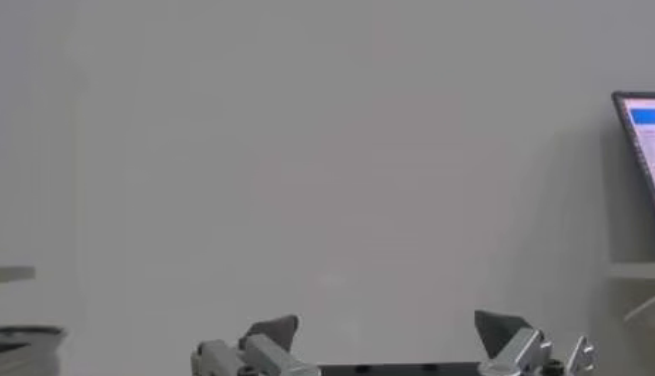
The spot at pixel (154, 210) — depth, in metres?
0.624 metres
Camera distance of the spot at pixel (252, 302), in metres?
0.621 metres
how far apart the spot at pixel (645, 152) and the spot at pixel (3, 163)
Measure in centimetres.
84.1 centimetres
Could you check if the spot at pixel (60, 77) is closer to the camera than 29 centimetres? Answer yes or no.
no
